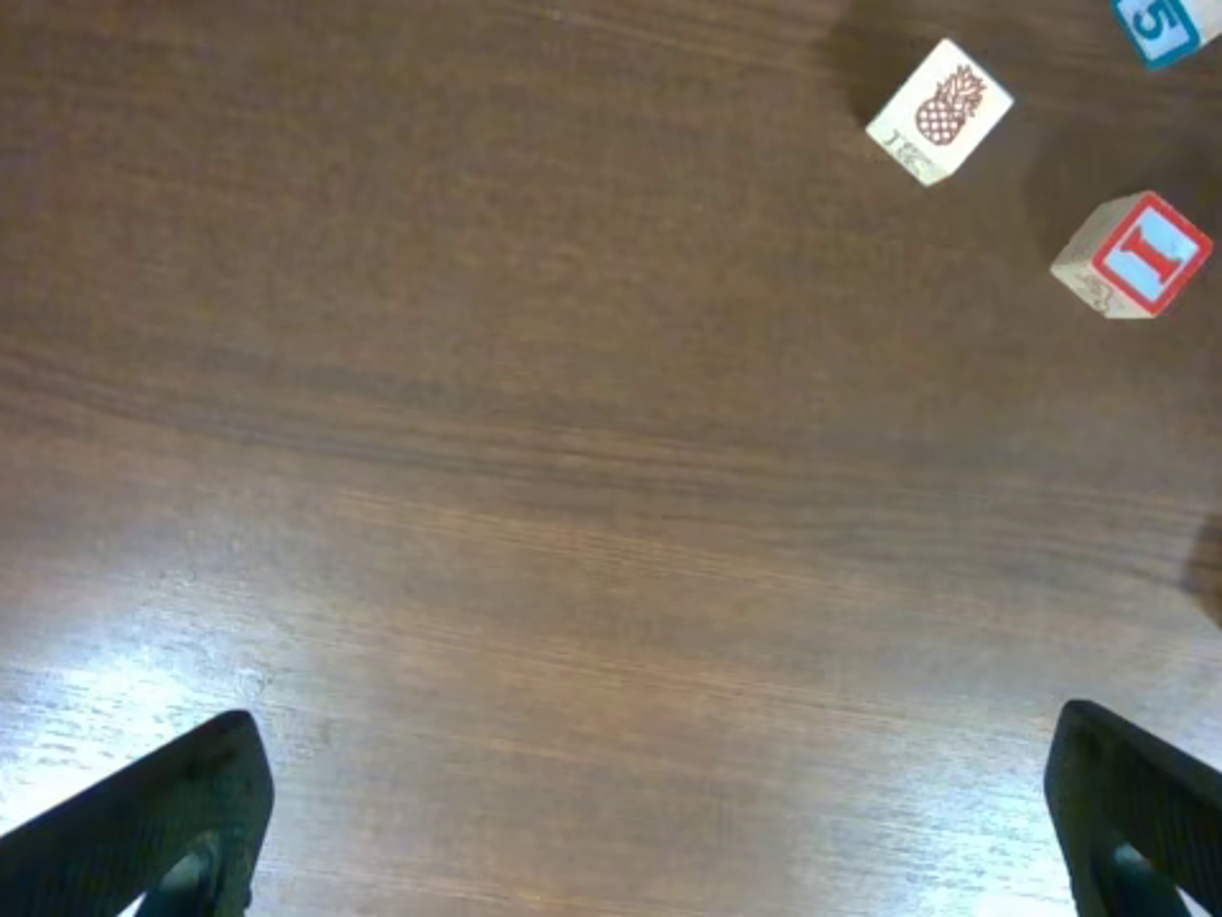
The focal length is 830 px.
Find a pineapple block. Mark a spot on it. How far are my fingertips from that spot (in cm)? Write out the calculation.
Where the fingertips would meet: pixel (655, 753), depth ≈ 9.5 cm
Pineapple block: pixel (948, 105), depth ≈ 26.1 cm
Forward = object depth − fingertip depth = 26.1 − 9.5 = 16.6 cm
Right of the fingertips ≈ 9.1 cm
Down from the fingertips ≈ -14.6 cm
Total distance = √(forward² + right² + down²) = √(16.6² + 9.1² + (-14.6)²) = 23.9 cm
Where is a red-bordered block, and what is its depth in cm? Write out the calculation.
Position in the image: (1151, 255)
Edges: (1121, 292), (1183, 217)
Apparent span = √((1183 − 1121)² + (292 − 217)²) = 97 px
Real span ≈ 3.0 cm
Distance from the camera = focal length × real span ÷ apparent span = 830 × 3.0 ÷ 97 = 25.7 cm
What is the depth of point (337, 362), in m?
0.308
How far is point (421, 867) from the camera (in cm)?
34.3
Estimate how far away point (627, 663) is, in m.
0.326
